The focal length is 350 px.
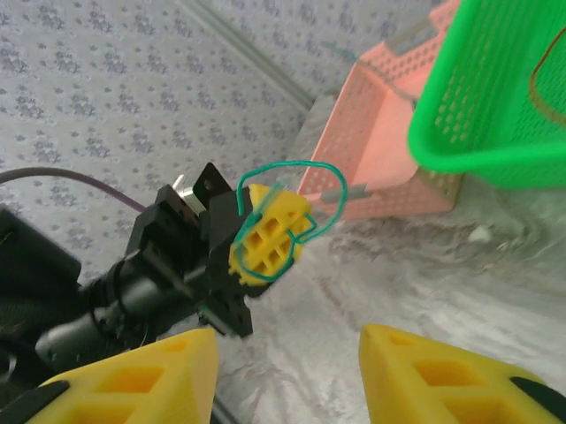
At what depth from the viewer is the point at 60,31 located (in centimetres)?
67.2

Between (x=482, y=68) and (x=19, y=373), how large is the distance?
0.496m

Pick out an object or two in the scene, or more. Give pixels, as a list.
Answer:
- green cable (296, 162)

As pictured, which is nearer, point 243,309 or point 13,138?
point 243,309

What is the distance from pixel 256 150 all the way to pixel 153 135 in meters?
0.250

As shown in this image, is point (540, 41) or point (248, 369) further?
point (248, 369)

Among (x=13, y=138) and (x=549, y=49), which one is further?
(x=13, y=138)

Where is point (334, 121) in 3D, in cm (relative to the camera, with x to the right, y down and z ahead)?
(8.1, -14.6, 55.4)

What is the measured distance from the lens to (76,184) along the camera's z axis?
2.199 ft

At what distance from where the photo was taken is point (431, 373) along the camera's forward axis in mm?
72

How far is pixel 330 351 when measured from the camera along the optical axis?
1.349ft

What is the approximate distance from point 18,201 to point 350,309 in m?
0.614

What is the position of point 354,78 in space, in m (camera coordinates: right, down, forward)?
(0.120, -0.230, 0.590)

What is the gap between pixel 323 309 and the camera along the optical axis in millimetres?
459

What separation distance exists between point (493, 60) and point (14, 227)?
0.465 metres

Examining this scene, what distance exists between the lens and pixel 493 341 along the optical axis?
0.280m

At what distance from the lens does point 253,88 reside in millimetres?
887

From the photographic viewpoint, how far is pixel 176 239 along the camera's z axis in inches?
8.35
